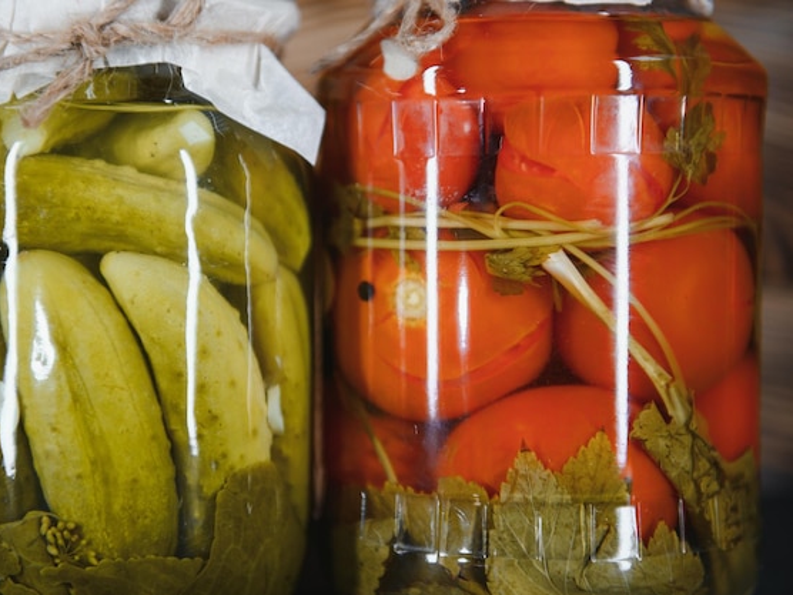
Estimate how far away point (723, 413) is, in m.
0.620
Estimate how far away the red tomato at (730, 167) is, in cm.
61.9
